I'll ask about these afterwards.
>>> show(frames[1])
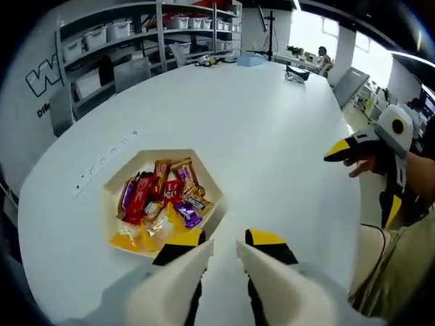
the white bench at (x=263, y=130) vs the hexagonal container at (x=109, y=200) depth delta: 6.2 in
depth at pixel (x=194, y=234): 4.0 in
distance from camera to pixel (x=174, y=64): 80.7 in
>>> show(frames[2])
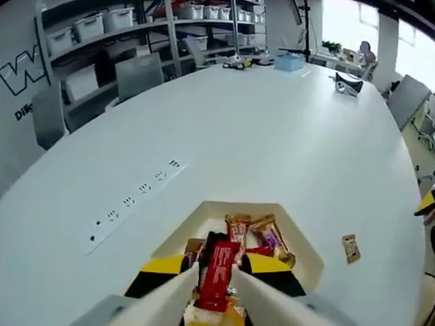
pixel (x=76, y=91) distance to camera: 51.8 in
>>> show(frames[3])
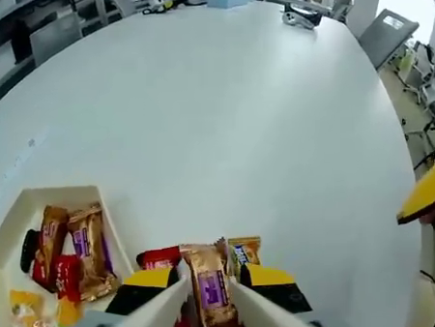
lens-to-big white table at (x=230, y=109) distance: 10.5 in
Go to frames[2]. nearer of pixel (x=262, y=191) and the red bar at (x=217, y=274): the red bar at (x=217, y=274)
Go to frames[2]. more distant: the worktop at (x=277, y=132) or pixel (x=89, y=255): the worktop at (x=277, y=132)
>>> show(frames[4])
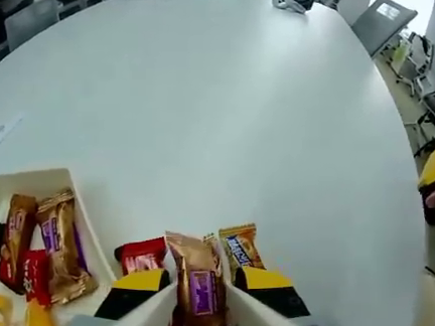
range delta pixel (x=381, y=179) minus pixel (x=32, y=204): 2.7 in
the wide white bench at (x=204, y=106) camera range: 8.9 in
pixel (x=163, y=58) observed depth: 11.4 in
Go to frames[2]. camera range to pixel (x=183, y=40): 64.6 in
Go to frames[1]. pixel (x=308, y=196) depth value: 9.1 in
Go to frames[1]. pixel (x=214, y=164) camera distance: 11.5 in
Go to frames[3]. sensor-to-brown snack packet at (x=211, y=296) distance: 4.4 in
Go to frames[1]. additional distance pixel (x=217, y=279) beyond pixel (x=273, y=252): 3.4 in
